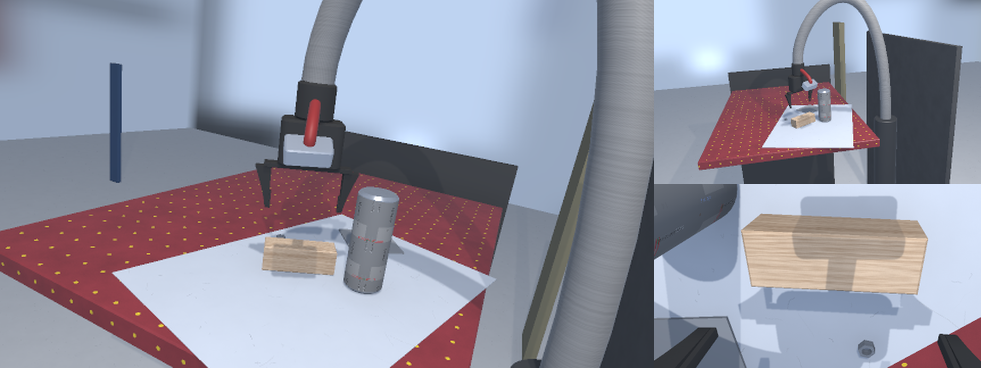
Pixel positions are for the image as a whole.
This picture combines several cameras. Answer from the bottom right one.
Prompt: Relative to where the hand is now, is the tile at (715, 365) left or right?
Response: left

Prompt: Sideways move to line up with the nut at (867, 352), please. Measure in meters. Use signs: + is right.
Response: 0.023

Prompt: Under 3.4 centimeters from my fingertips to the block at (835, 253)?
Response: No.

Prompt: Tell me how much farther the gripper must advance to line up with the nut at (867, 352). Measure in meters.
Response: 0.084

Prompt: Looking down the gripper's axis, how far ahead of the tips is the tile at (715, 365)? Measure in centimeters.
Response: 8.8

